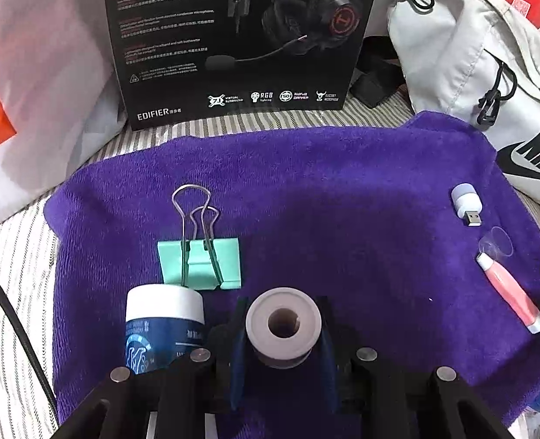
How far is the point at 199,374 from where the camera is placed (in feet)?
0.218

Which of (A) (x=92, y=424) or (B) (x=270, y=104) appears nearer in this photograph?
(A) (x=92, y=424)

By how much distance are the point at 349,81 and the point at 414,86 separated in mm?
83

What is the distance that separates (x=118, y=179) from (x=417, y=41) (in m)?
0.295

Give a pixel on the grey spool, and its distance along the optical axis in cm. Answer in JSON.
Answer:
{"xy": [284, 326], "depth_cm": 10.6}

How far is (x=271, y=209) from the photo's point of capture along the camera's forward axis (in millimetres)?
165

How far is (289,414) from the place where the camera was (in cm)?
9.9

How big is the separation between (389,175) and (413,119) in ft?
0.245

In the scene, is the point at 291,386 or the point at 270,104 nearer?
the point at 291,386

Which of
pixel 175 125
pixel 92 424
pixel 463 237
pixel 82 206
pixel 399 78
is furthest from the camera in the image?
pixel 399 78

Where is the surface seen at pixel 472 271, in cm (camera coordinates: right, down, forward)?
(14.5, 3.5, 14.9)

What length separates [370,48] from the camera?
0.889 ft

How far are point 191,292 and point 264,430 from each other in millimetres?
73

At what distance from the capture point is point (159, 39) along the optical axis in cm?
15.4

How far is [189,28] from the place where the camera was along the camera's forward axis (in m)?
0.154

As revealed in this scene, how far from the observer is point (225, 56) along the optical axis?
0.183 meters

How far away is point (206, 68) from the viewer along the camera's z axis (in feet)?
0.613

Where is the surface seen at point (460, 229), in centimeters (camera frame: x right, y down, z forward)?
(14.7, 0.6, 16.9)
